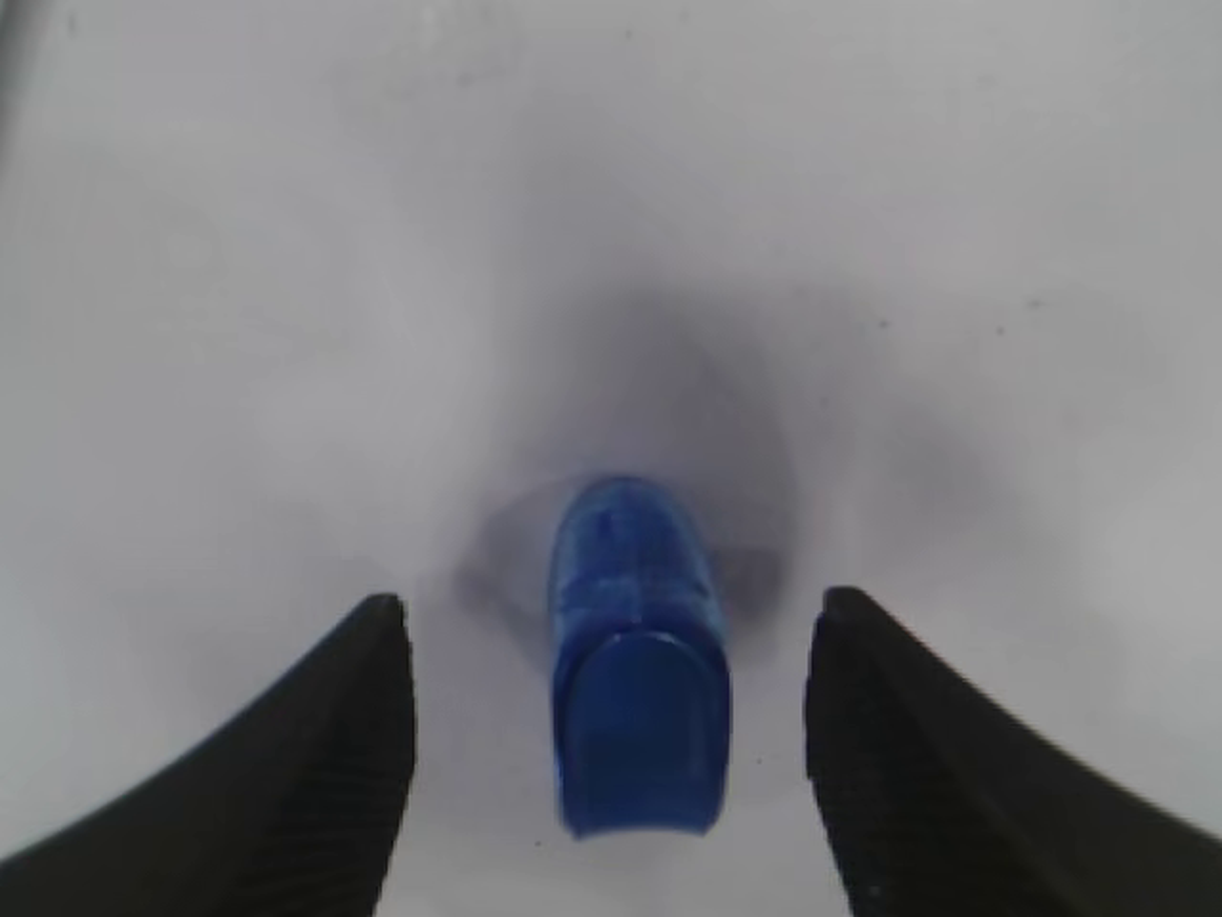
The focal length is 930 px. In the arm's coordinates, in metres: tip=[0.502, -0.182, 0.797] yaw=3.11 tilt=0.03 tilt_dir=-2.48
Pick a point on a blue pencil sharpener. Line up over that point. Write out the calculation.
Blue pencil sharpener: at (636, 650)
Where the gripper would land: (605, 620)
Gap right in the image ≈ 0.002 m
Gap up in the image ≈ 0.012 m, after correcting for the viewing angle (in raw pixels, the point is below the landing spot)
Image right, in the arm's axes = (cos(yaw), sin(yaw)) = (cos(3.11), sin(3.11)) = (-1.000, 0.032)
Image up, in the arm's axes = (-sin(yaw), cos(yaw)) = (-0.032, -1.000)
Move = gap right × image right + gap up × image up = 0.002 × (-1.000, 0.032) + 0.012 × (-0.032, -1.000) = (-0.002, -0.012) m
Target = tip + move = (0.502, -0.182) + (-0.002, -0.012) = (0.500, -0.194) m
Length of the move = √((-0.002)² + (-0.012)²) = 0.012 m
Lined up to begin with (within 0.02 m)? 0.012 < 0.02, so yes
